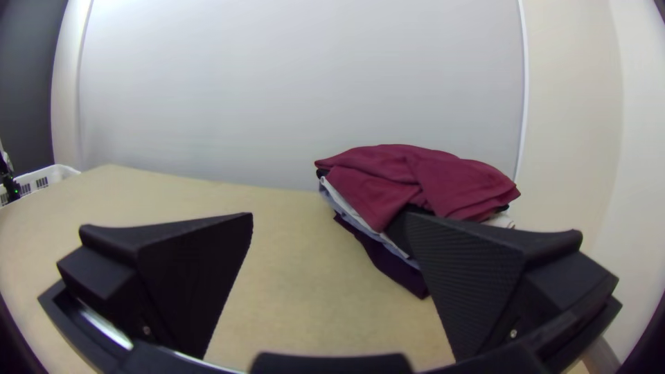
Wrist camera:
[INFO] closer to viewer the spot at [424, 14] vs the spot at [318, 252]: the spot at [318, 252]
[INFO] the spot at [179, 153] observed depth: 0.649 m
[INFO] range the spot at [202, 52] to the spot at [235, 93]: 0.181 m
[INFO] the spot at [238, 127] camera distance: 0.622 m
